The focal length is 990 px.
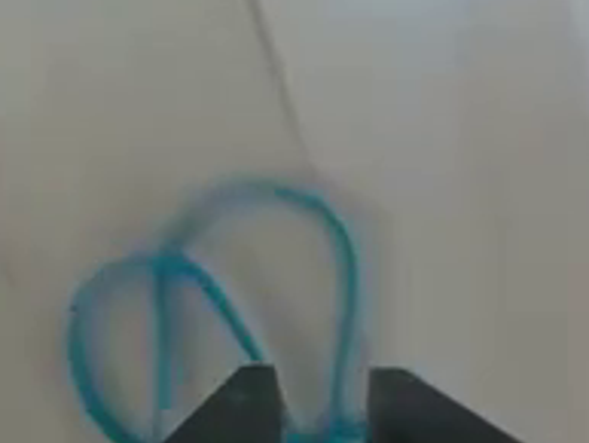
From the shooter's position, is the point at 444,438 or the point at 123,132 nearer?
the point at 444,438

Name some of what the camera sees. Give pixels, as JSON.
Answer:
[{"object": "blue band", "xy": [80, 340]}]

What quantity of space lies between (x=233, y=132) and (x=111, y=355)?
4.0cm

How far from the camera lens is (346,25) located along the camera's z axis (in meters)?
0.150

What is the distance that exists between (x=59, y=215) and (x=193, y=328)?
0.089 ft

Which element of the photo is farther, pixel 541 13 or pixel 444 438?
pixel 541 13

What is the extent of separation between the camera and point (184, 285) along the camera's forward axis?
0.154 metres

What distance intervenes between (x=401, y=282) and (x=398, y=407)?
0.062m

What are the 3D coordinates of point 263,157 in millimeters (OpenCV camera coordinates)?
(-5, -10, 152)

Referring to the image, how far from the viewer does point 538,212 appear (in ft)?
0.512

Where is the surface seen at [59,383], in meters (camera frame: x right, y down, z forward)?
(-0.037, 0.026, 0.155)

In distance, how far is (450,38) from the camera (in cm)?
15.1

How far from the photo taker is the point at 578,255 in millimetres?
157

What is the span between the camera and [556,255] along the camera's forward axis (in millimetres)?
157

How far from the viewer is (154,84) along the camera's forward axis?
149 millimetres

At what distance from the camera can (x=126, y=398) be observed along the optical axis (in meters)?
0.156

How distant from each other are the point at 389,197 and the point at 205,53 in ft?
0.116
